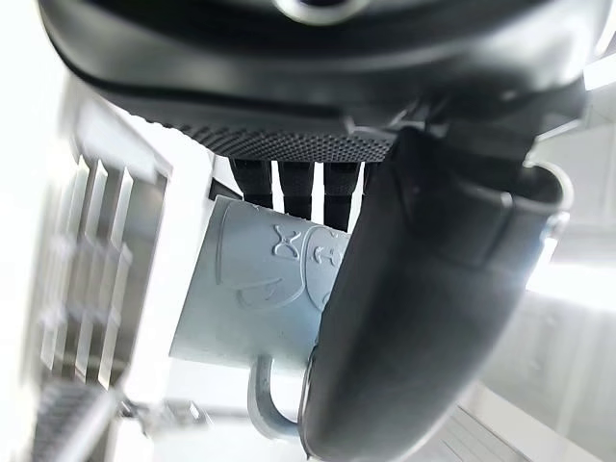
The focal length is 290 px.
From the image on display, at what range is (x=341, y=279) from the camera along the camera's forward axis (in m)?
0.059

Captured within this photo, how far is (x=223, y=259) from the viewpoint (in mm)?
104

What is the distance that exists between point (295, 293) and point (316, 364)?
42mm

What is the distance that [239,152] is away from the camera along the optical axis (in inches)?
3.41

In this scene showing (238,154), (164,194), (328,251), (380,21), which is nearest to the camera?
(380,21)

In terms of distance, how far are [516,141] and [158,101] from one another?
59 mm

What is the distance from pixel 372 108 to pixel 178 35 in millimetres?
30

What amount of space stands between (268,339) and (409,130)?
0.278 ft

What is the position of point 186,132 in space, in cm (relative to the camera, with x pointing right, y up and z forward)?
(-3.1, 2.6, 6.6)

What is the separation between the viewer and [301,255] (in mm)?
111

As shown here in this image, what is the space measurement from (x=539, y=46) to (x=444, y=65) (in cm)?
1.2

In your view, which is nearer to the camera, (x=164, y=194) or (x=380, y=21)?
(x=380, y=21)

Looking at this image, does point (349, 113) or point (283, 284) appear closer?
point (349, 113)

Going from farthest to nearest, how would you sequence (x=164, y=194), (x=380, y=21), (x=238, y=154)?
1. (x=164, y=194)
2. (x=238, y=154)
3. (x=380, y=21)

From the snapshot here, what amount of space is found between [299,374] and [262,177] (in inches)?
3.27

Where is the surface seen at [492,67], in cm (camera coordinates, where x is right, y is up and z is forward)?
(2.4, 2.4, 3.9)

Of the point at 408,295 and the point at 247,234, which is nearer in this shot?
the point at 408,295

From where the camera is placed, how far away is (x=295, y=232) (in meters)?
0.113

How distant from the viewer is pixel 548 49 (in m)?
0.038

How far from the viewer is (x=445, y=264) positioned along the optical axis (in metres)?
0.044

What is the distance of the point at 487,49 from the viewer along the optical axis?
37mm

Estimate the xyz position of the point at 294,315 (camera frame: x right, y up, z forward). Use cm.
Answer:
(-1.0, -2.7, 10.8)

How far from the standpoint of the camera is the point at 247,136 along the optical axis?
0.072 meters
